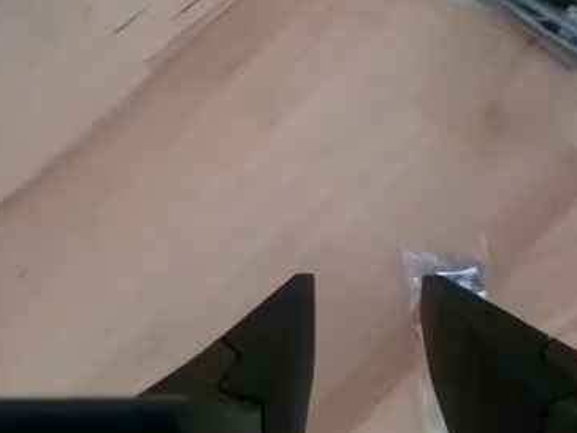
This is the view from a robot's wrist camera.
How far from the camera would you say the surface at (512, 249) is? Give it in centimeters. Just the number. Answer: 17.5
I want to know how far the surface at (222, 143) is from the camera. Give it in centimeters. Just the number. Answer: 18.4
Which is the more faraway one, the surface at (474, 370) or the surface at (230, 154)? Answer: surface at (230, 154)
Range to the surface at (92, 264)? Give it in centimeters. Just the number. Answer: 18.0
